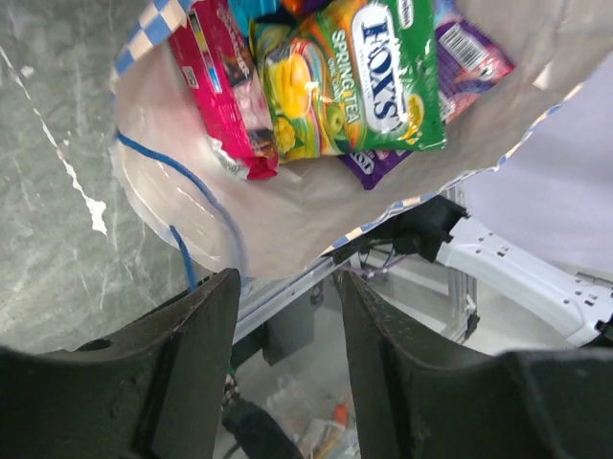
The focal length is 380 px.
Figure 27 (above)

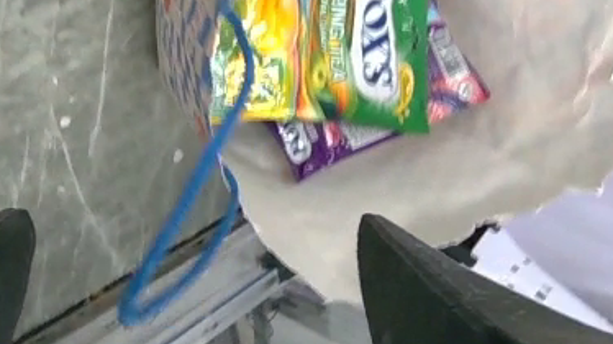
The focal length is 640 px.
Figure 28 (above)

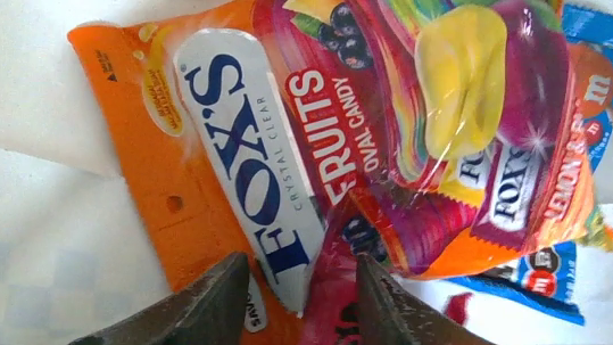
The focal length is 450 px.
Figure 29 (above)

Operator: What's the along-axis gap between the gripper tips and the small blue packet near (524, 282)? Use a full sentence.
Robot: Looking down the gripper's axis, the fingertips are behind the small blue packet near (524, 282) by 1.7 cm.
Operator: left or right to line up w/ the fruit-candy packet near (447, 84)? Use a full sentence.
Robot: In this image, the fruit-candy packet near (447, 84) sits on the gripper's right.
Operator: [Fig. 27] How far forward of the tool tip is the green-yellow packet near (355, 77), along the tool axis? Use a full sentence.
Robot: The axial distance from the jaws to the green-yellow packet near (355, 77) is 22.7 cm.
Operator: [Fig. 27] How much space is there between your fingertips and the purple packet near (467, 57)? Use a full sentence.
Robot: The straight-line distance between the gripper tips and the purple packet near (467, 57) is 26.7 cm.
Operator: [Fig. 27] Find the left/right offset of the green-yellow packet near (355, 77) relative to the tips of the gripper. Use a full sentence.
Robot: With respect to the gripper tips, the lateral displacement of the green-yellow packet near (355, 77) is 3.8 cm right.
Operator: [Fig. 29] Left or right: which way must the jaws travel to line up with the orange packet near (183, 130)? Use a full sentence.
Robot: Relative to the end effector, the orange packet near (183, 130) falls on the left.
